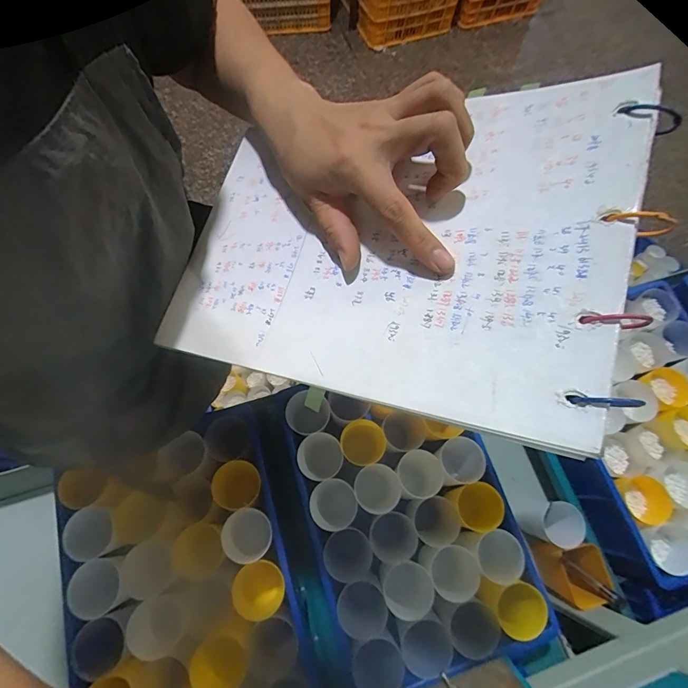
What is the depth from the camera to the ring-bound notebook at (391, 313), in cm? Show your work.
Edges: (165, 313), (624, 309)
Real size parallel to the image plane ~ 29.2 cm
Size in pixels = sqrt((624 - 165)**2 + (313 - 309)**2) = 459 px
Focal length ~ 390 px
Depth = focal length * real size / size in pixels = 390 * 29.2 / 459 = 24.8 cm
